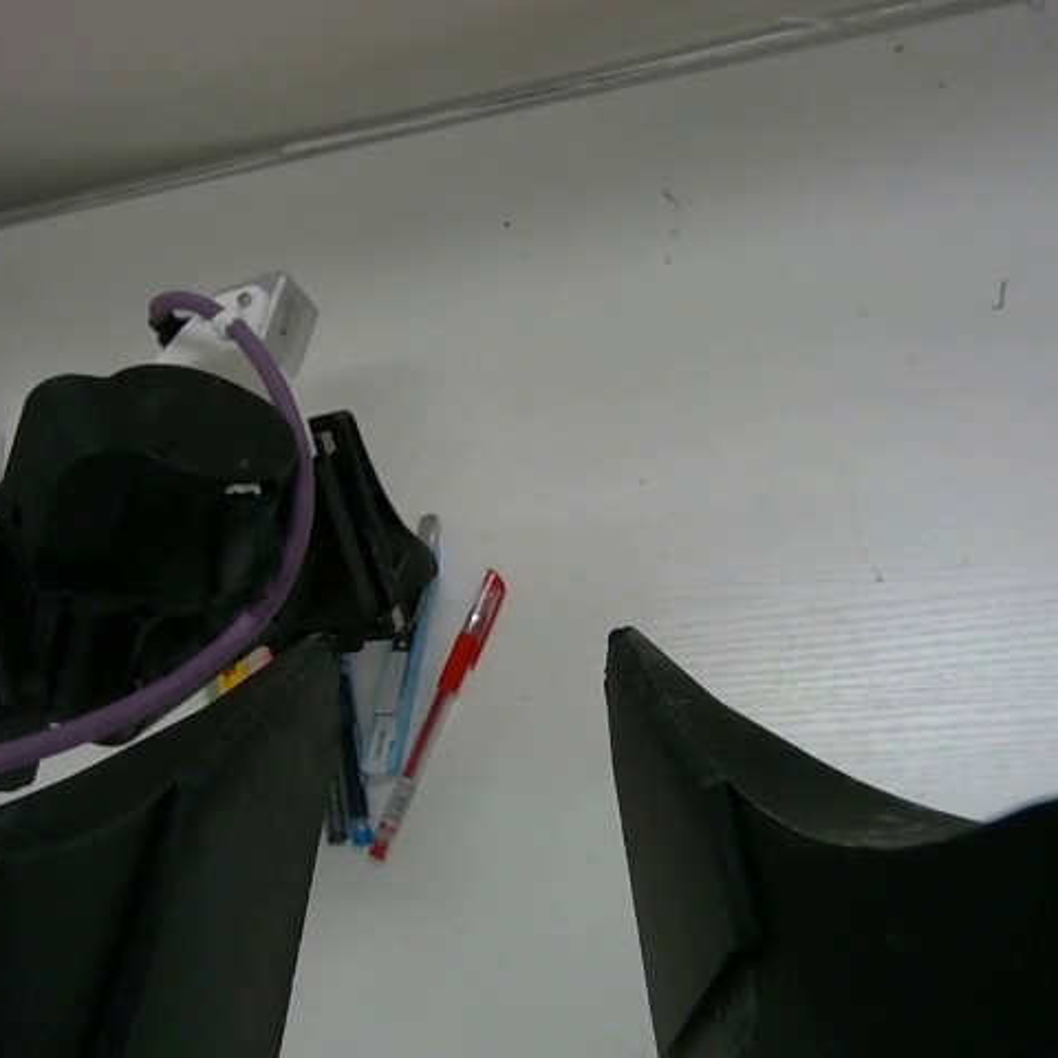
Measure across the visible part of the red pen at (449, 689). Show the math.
Actual span ≈ 14.8 cm
Endpoints: (374, 861), (499, 576)
Span in the image = sqrt((499 - 374)^2 + (861 - 576)^2) = 311 px
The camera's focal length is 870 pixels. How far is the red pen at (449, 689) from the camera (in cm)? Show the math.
Depth = focal length * actual span / span in the image = 870 * 14.8 / 311 = 41.4 cm
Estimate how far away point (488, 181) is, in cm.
59.8
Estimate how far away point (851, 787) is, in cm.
8.0
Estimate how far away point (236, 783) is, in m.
0.089
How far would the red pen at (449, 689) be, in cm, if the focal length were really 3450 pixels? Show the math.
Depth = focal length * actual span / span in the image = 3450 * 14.8 / 311 = 164.2 cm
